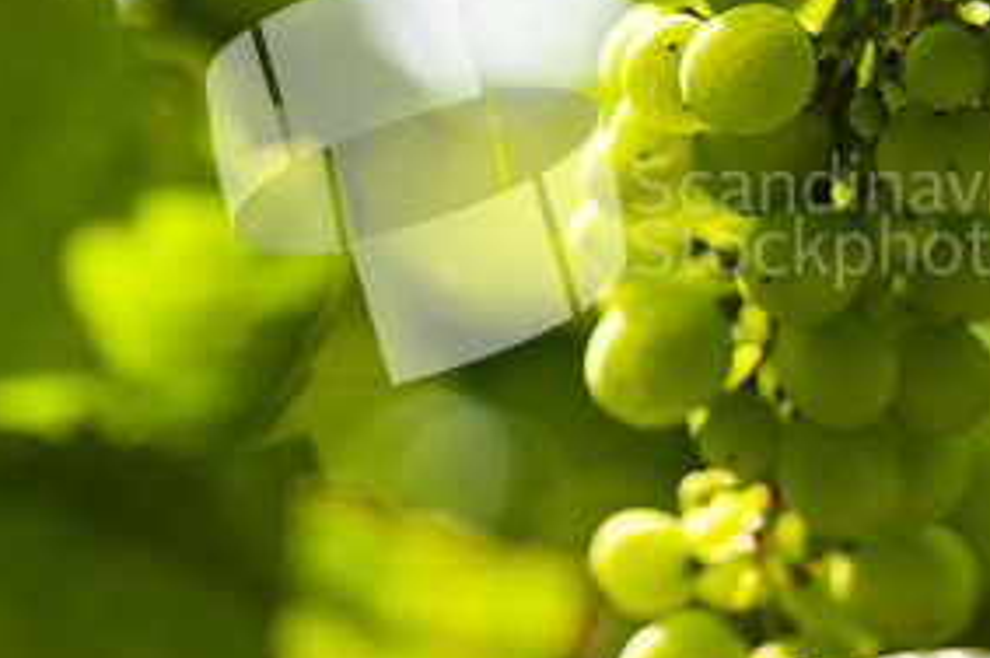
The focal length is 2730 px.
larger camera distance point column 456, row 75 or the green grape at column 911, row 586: Point column 456, row 75.
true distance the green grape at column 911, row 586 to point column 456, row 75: 5 inches.
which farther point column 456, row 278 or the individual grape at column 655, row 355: Point column 456, row 278.
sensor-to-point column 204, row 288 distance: 11 inches.
